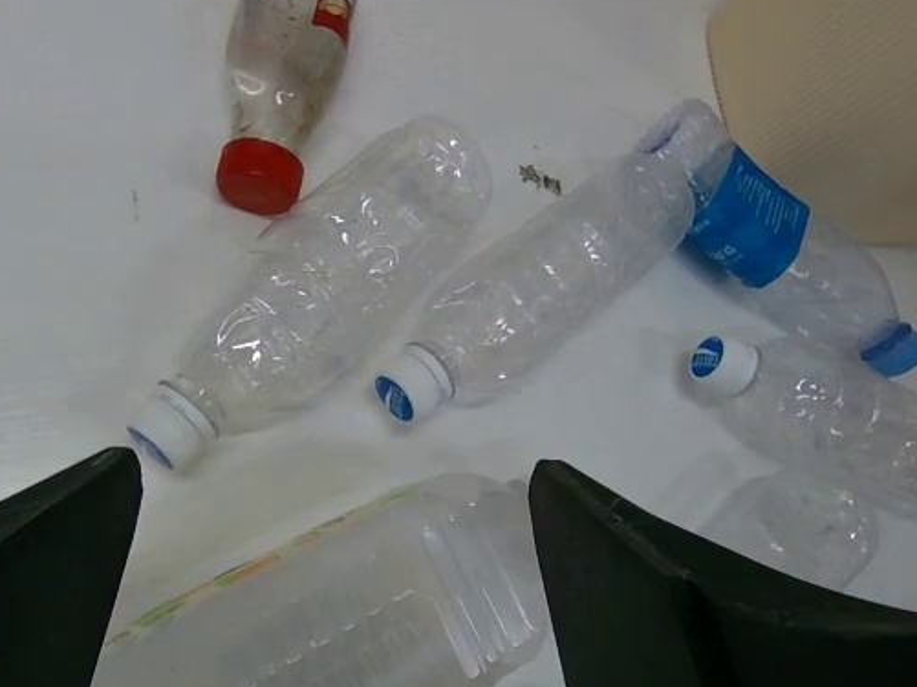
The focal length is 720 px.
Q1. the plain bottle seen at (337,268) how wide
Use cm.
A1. 7.5 centimeters

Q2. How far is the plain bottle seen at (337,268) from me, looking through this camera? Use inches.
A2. 13.0 inches

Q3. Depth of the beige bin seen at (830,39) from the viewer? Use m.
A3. 0.431 meters

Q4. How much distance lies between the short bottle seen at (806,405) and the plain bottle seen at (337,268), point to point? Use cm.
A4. 28.4 centimeters

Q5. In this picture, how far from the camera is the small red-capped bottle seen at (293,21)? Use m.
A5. 0.342 meters

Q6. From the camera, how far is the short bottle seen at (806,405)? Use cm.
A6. 40.7 centimeters

